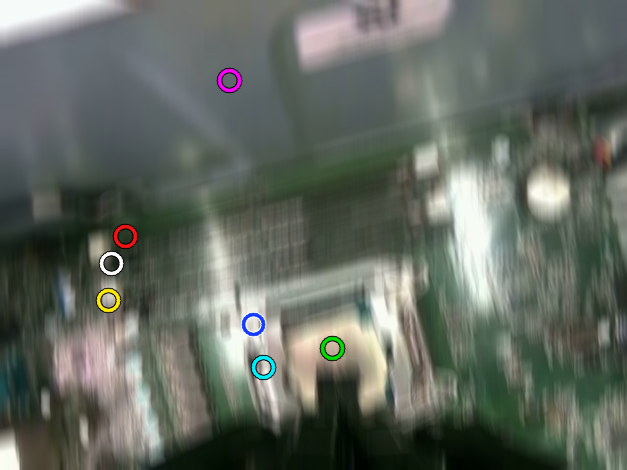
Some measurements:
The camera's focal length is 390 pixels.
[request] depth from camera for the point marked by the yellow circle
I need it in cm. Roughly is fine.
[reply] 17 cm.
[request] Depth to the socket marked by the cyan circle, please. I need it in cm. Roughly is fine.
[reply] 18 cm.
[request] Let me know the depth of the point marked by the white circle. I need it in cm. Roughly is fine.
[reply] 17 cm.
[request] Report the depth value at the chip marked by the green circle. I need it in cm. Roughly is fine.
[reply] 18 cm.
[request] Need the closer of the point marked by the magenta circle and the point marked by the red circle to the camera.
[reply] The point marked by the magenta circle.
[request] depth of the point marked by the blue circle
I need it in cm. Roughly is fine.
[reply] 18 cm.
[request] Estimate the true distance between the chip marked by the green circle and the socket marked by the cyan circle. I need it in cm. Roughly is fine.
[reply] 3 cm.
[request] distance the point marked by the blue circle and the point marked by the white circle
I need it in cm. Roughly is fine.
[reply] 7 cm.
